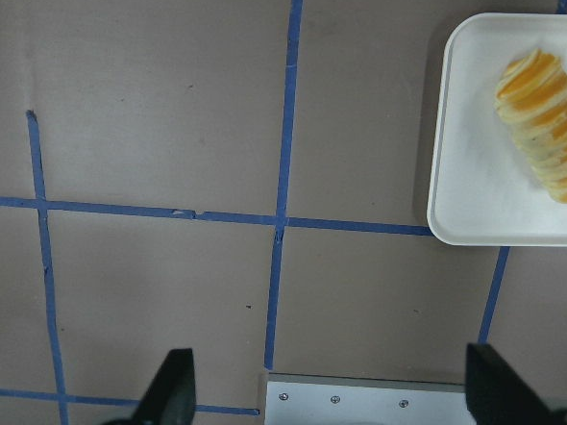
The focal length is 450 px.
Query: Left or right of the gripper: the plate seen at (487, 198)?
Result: right
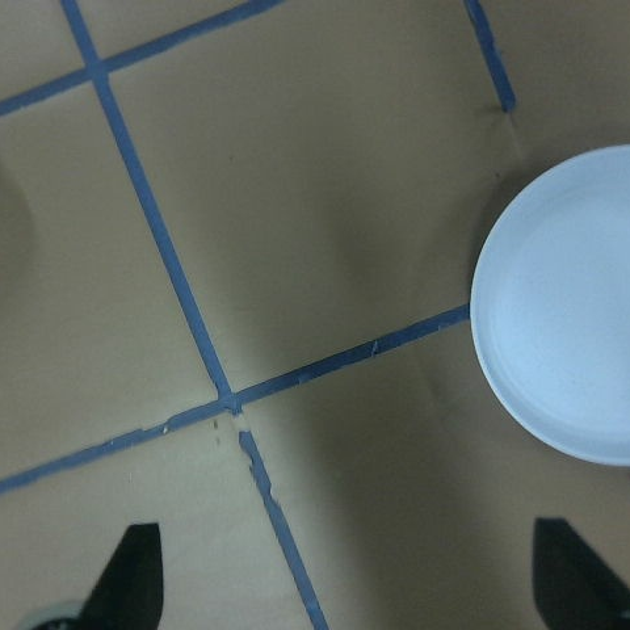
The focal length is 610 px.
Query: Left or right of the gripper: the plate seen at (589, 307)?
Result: right
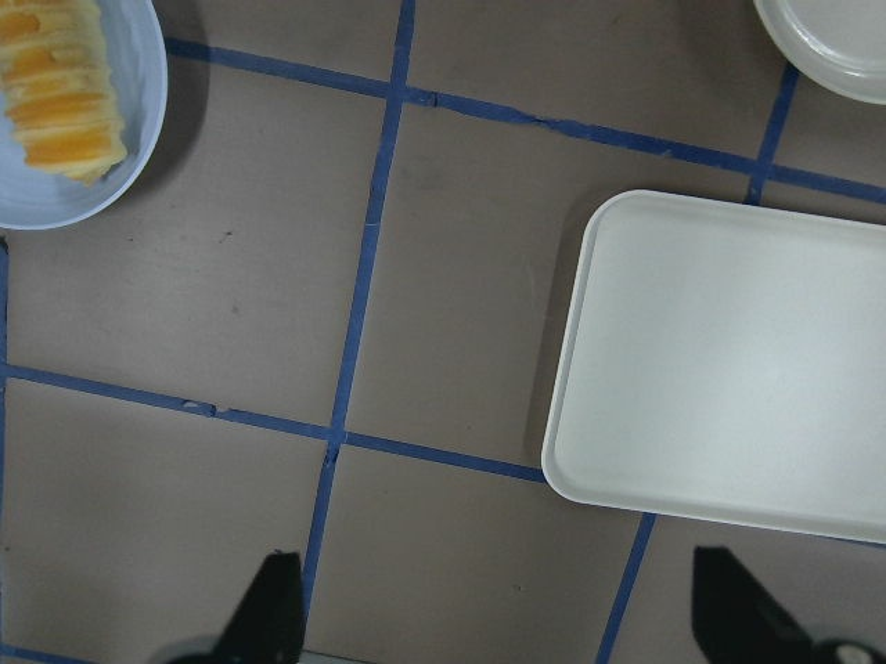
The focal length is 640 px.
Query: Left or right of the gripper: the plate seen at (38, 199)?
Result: left
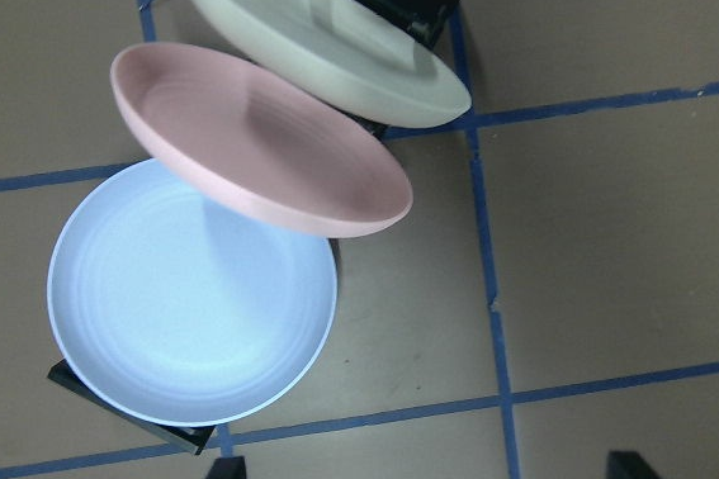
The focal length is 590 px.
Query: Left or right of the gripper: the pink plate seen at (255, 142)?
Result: left
